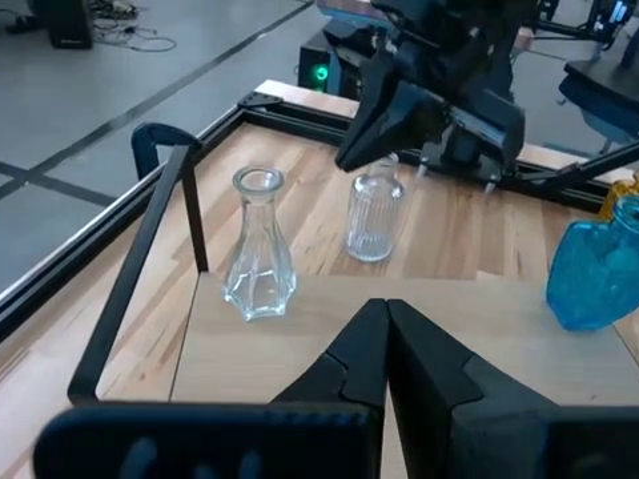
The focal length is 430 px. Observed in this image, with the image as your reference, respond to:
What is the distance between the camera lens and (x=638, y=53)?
6.875 ft

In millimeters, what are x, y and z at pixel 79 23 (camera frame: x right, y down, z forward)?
(-1673, -1513, 3134)

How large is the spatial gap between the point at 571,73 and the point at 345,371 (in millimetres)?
2539

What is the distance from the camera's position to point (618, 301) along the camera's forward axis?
0.356 meters

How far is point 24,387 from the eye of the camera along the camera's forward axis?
0.369 metres

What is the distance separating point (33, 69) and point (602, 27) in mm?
3127

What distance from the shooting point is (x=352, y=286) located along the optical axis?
0.418m

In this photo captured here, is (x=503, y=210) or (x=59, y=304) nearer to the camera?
(x=59, y=304)

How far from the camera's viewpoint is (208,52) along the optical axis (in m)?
3.365

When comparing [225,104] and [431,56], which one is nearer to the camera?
[431,56]

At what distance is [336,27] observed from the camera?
34.5 centimetres

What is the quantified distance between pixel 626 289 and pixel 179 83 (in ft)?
9.893

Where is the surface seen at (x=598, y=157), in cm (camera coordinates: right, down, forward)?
(40.1, -11.8, 58.8)

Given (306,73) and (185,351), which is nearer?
(185,351)

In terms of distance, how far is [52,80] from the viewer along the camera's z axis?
275.2cm

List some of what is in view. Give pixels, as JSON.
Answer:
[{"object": "ribbed clear jar", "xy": [376, 217]}]

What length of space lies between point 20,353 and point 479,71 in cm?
44.7

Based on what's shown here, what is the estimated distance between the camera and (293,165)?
0.659 metres
